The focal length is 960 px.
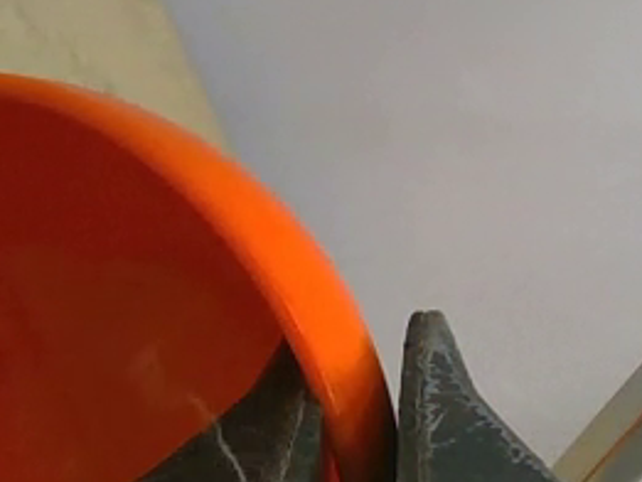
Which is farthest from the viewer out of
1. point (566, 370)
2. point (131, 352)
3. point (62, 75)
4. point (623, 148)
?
point (566, 370)

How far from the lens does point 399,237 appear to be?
0.62m

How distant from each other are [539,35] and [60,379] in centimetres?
46.5

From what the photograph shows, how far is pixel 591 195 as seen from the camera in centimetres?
59.1

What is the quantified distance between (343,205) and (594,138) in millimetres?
165

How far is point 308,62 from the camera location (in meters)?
0.60

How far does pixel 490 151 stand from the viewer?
596 mm

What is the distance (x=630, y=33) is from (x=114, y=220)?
48.3 cm

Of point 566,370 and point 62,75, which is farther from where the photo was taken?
point 566,370

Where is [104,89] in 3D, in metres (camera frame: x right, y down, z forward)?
(-0.100, -0.071, 0.456)

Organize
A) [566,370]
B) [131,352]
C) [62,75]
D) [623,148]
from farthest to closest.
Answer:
[566,370] → [623,148] → [62,75] → [131,352]

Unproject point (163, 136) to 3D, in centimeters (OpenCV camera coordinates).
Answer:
(-2.0, -1.3, 12.4)

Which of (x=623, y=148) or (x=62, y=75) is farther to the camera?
(x=623, y=148)

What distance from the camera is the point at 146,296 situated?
0.16m

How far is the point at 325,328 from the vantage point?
0.368ft

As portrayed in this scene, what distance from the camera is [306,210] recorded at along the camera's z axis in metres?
0.62

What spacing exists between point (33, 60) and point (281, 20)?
227mm

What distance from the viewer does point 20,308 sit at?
6.63 inches

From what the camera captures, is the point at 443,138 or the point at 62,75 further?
the point at 443,138

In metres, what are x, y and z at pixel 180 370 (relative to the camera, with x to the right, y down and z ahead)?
(-0.022, 0.021, 0.162)

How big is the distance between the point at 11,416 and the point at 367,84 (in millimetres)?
453

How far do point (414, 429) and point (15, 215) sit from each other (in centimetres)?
8.5

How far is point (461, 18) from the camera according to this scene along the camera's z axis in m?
0.58
